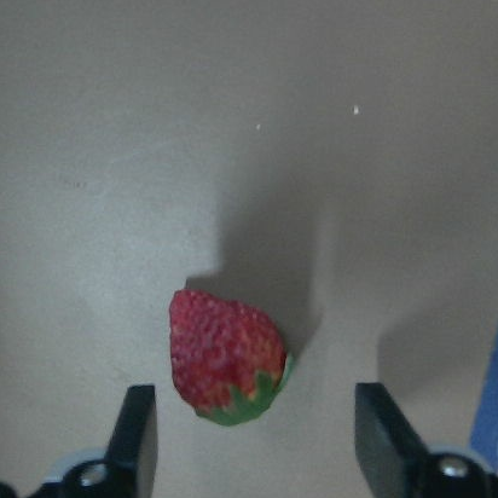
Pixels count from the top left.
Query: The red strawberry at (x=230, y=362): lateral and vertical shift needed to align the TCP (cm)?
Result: left 0.7 centimetres and up 2.0 centimetres
